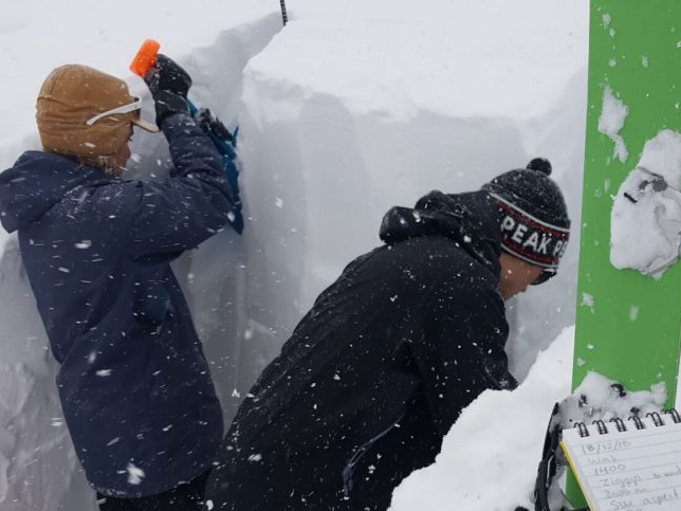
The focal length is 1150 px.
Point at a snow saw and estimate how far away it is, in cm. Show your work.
Location: (206, 126)
Opposite edges: (145, 41), (242, 232)
Apparent size = √((242 - 145)² + (232 - 41)²) = 214 px
Real size ≈ 50.3 cm
Distance = focal length · real size / apparent size = 1150 · 50.3 / 214 = 270.3 cm
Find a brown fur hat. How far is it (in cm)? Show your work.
Location: (78, 108)
Opposite edges: (36, 98), (154, 132)
Apparent size = √((154 - 36)² + (132 - 98)²) = 123 px
Real size ≈ 25.1 cm
Distance = focal length · real size / apparent size = 1150 · 25.1 / 123 = 234.7 cm
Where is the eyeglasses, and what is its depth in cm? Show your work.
Location: (116, 111)
Opposite edges: (85, 123), (142, 101)
Apparent size = √((142 - 85)² + (123 - 101)²) = 61 px
Real size ≈ 12.9 cm
Distance = focal length · real size / apparent size = 1150 · 12.9 / 61 = 243.2 cm
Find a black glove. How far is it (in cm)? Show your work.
Location: (168, 87)
Opposite edges: (163, 54), (171, 113)
Apparent size = √((171 - 163)² + (113 - 54)²) = 60 px
Real size ≈ 13.7 cm
Distance = focal length · real size / apparent size = 1150 · 13.7 / 60 = 262.6 cm
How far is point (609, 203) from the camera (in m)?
1.566
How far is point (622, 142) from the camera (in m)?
1.537
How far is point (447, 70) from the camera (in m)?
2.767
